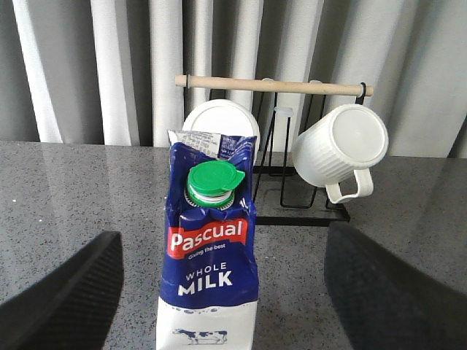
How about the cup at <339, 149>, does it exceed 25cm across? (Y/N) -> N
